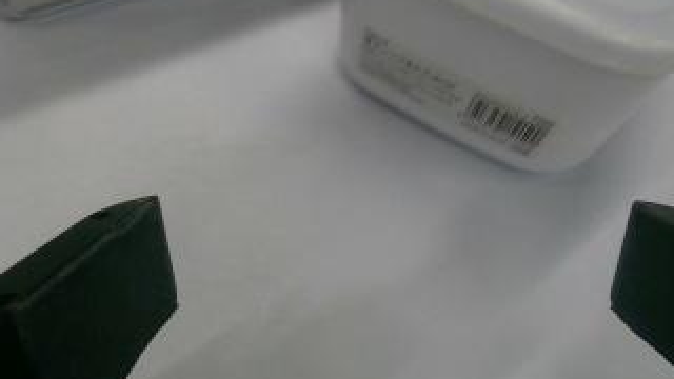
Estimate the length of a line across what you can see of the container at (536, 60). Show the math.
Physical size ≈ 10.3 cm
Edges: (346, 72), (672, 72)
Apparent size = 672 − 346 = 326 px
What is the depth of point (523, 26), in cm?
12.1
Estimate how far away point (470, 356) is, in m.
0.13
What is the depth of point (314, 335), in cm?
13.1
